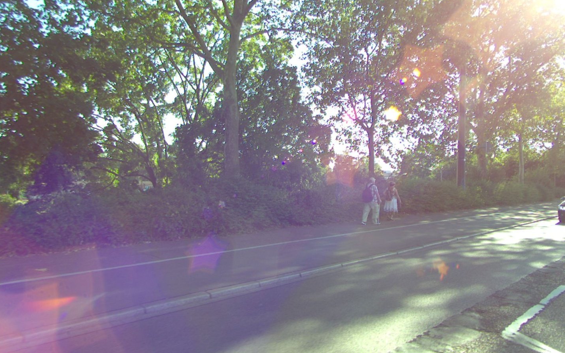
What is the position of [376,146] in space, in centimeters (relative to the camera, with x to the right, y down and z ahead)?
(487, -153, 2113)

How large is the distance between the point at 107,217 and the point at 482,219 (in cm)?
1435

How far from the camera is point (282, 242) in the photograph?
928cm

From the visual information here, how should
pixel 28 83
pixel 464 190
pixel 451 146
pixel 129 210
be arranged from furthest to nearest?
pixel 451 146 > pixel 464 190 > pixel 28 83 > pixel 129 210

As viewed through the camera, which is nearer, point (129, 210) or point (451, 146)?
point (129, 210)

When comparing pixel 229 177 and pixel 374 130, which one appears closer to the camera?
pixel 229 177

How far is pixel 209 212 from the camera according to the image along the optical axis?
1041 cm

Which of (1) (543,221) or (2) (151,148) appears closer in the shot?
(1) (543,221)

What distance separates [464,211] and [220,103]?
13594 millimetres

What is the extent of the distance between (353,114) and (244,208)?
10.2 meters

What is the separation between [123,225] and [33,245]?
1.90 meters

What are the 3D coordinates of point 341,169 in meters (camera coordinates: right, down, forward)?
(2.66, -0.32, 18.46)

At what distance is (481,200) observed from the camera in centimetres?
2520

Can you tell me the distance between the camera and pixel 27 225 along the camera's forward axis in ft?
24.2

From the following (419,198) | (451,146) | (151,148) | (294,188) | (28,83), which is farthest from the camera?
(451,146)

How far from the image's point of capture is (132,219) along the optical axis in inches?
356

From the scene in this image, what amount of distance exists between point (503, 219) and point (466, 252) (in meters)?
9.31

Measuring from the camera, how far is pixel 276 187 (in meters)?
12.8

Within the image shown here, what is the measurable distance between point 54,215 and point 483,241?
10703 millimetres

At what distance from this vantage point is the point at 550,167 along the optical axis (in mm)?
42482

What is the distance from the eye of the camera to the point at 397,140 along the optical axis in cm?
2062

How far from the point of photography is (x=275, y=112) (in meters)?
13.7

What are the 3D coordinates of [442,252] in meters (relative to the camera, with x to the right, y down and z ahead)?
(3.56, 1.63, 9.19)
